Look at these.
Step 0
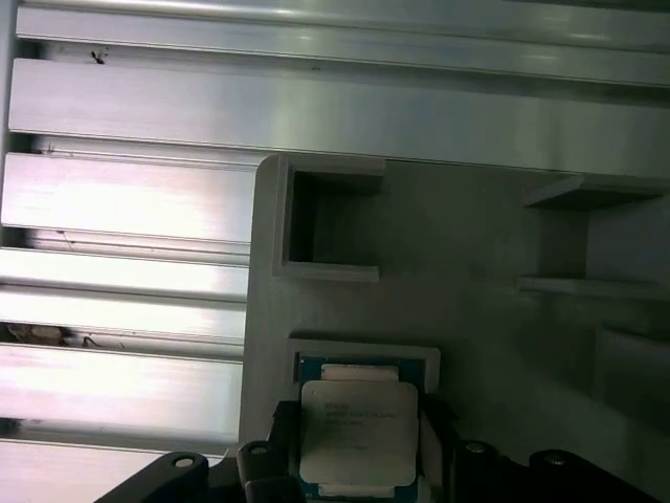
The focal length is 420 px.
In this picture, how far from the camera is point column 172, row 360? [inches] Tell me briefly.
6.6in or so.
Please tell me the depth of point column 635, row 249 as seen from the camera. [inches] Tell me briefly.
About 5.4in.
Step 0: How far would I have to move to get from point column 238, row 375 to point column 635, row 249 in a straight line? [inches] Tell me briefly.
Roughly 5.9in.
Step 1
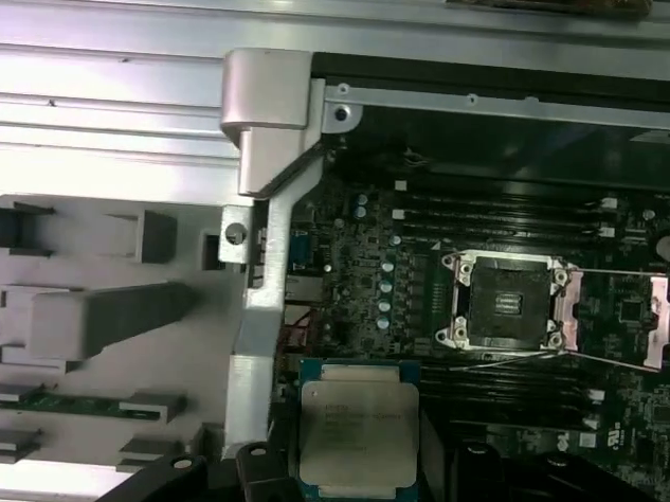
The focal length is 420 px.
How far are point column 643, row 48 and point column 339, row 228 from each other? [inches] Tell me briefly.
About 11.5in.
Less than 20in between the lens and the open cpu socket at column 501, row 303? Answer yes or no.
Yes.
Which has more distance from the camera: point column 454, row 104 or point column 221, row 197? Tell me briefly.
I think point column 221, row 197.
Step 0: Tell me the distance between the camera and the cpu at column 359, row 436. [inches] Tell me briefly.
5.9in.
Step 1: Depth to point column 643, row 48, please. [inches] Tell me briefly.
It's 13.5in away.
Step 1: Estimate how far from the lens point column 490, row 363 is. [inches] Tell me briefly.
It's roughly 12.3in from the lens.
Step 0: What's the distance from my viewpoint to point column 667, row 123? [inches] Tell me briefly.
That's 6.6in.
